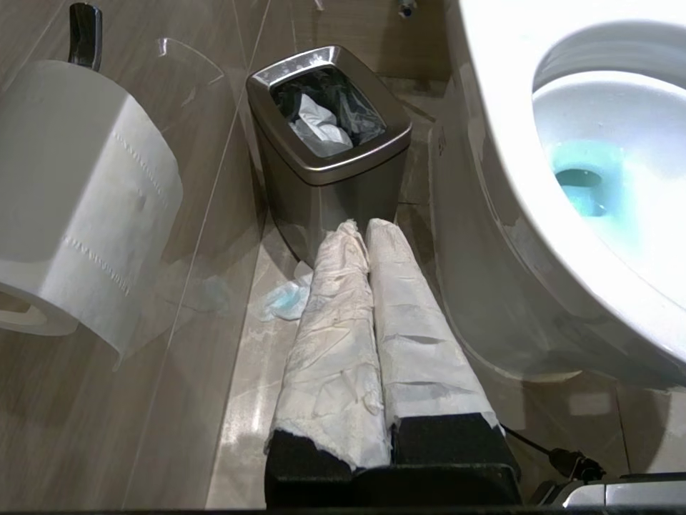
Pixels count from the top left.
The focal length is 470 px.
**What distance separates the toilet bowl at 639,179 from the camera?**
~63.9 cm

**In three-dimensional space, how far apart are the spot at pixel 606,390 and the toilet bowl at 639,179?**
~33.6 cm

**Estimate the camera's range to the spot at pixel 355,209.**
~68.8 cm

